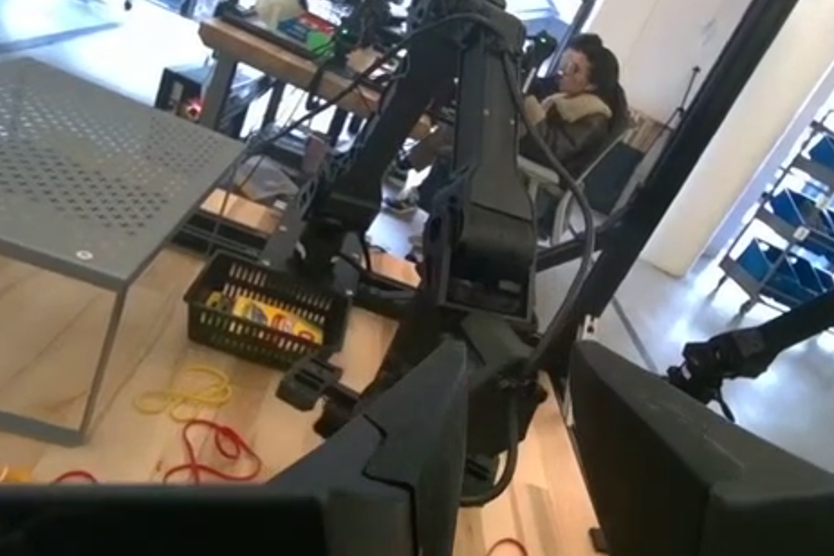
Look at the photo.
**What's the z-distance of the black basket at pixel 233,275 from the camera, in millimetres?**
645 millimetres

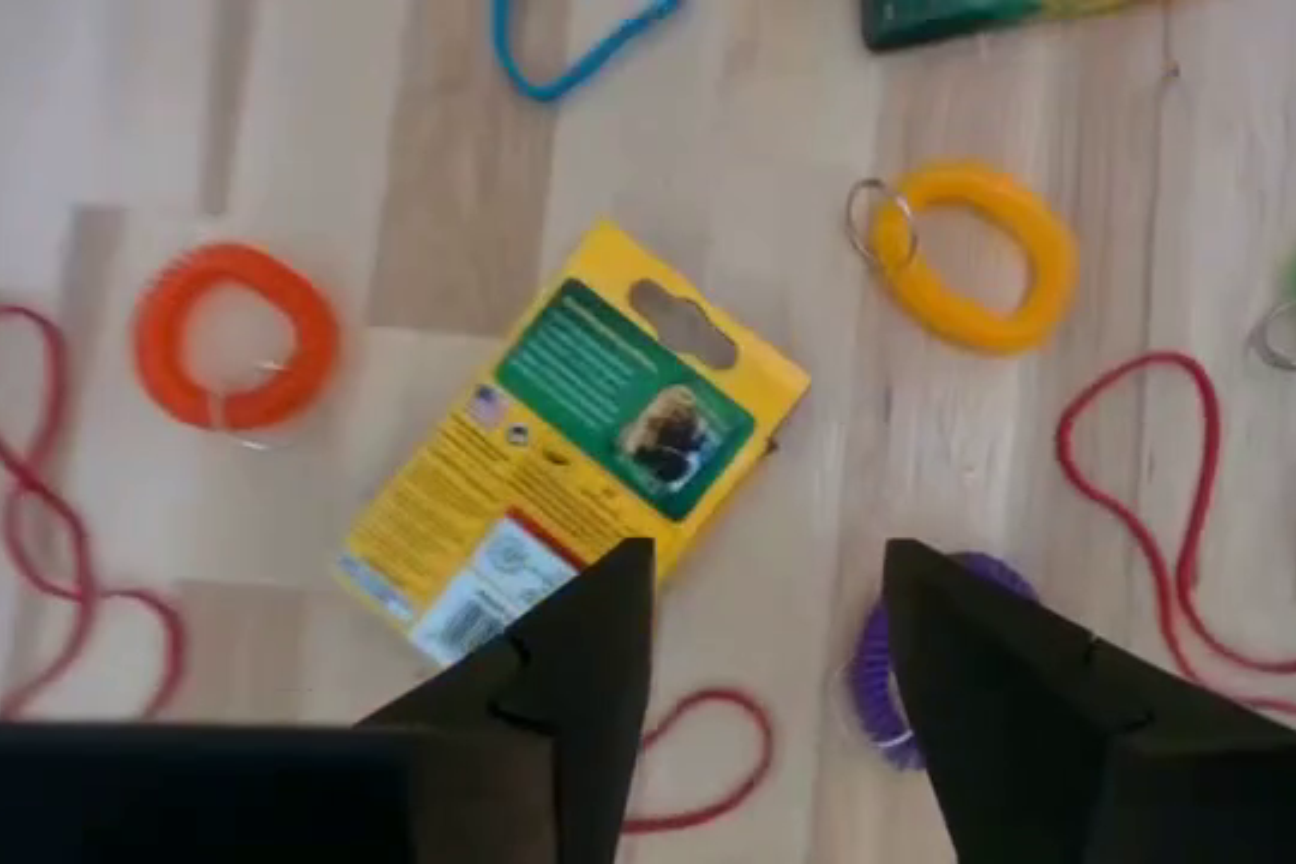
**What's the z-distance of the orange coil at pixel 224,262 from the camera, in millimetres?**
213 millimetres

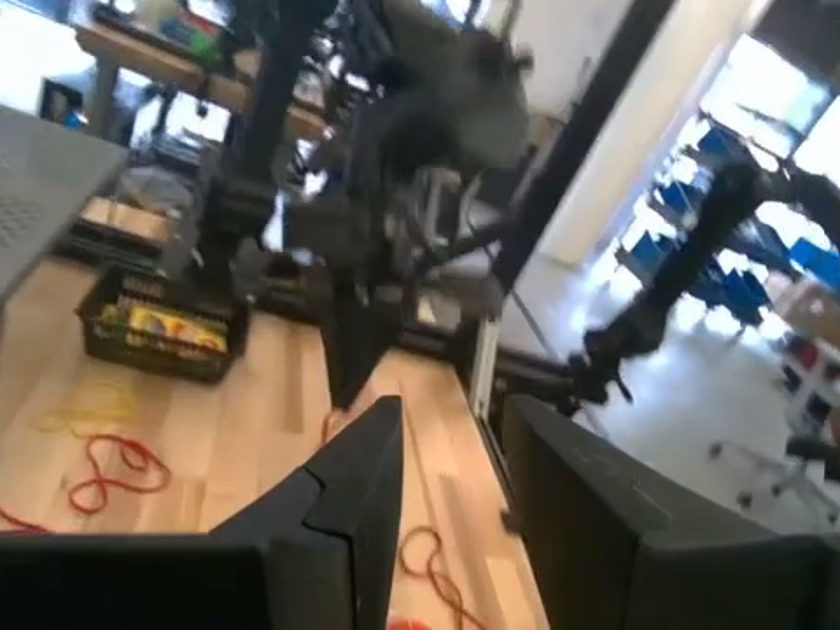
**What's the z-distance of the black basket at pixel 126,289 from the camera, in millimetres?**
607 millimetres

